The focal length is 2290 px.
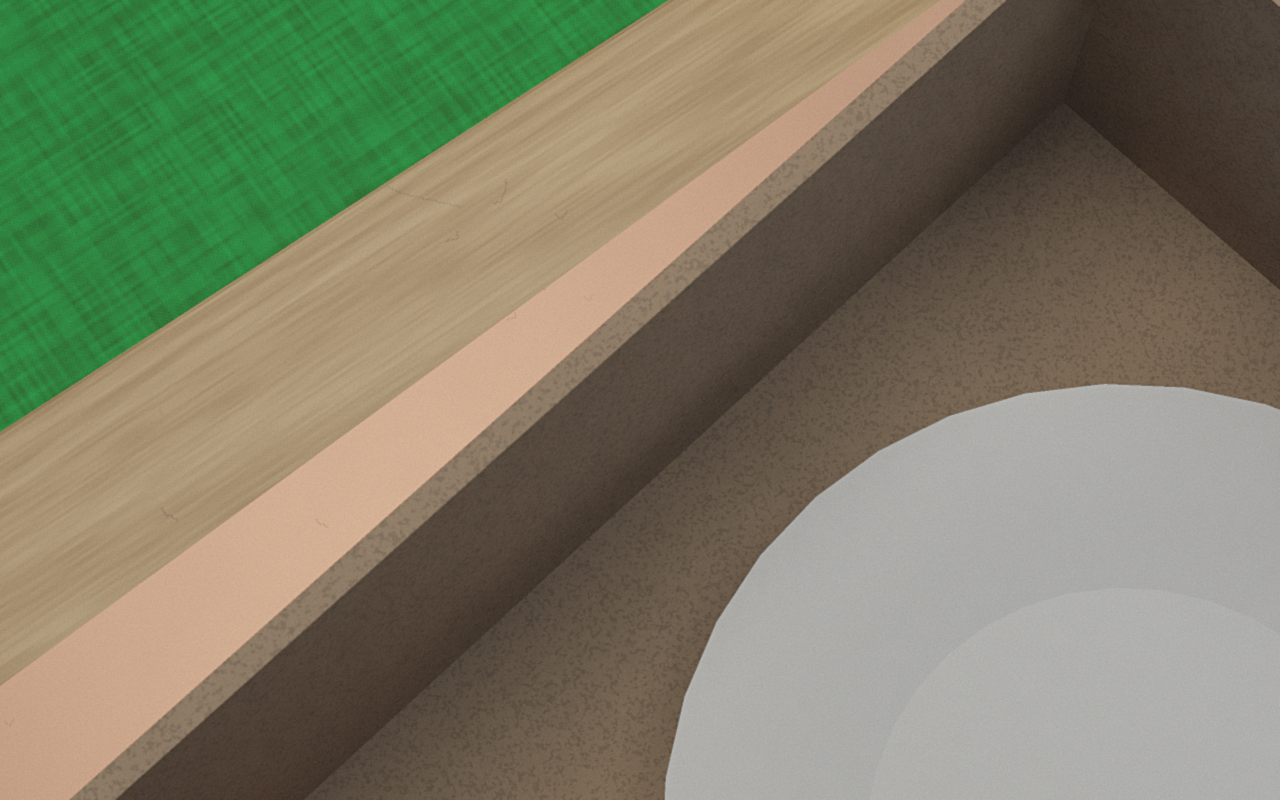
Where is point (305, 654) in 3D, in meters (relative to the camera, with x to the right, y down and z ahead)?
(-0.077, 0.058, 0.525)

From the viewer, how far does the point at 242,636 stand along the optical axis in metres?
0.634

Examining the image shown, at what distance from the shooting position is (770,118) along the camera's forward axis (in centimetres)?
68.6

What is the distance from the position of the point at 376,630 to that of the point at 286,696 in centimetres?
2.8

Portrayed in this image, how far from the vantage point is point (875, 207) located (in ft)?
2.000

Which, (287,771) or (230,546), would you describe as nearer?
(287,771)

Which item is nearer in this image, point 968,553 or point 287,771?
point 287,771

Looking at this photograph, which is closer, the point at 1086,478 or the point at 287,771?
the point at 287,771

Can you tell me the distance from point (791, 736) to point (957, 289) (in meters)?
0.142

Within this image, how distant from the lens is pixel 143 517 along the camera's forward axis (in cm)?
64.8

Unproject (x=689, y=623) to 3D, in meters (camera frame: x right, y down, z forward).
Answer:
(0.014, 0.061, 0.629)

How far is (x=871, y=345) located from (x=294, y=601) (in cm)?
21.1

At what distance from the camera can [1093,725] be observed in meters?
0.613

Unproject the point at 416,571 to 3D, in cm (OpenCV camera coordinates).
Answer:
(-5.3, 4.1, 54.2)

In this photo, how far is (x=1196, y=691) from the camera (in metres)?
0.615

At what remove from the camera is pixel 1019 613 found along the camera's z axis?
62.4cm

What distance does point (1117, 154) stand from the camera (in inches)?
26.54

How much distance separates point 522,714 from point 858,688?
0.299 ft

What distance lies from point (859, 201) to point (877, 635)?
0.118 m

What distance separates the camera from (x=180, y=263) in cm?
138.4
